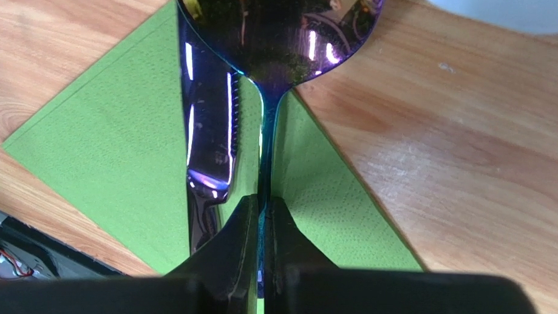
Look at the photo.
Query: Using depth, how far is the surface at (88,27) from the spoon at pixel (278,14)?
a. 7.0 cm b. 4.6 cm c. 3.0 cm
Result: a
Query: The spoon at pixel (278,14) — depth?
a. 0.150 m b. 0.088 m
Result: b
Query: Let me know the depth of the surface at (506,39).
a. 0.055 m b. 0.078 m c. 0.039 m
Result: b
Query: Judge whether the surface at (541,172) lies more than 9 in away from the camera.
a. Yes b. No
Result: b
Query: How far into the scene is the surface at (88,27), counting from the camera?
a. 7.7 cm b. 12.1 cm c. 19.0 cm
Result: b
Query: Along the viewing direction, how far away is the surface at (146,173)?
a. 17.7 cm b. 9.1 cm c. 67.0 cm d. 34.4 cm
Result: a
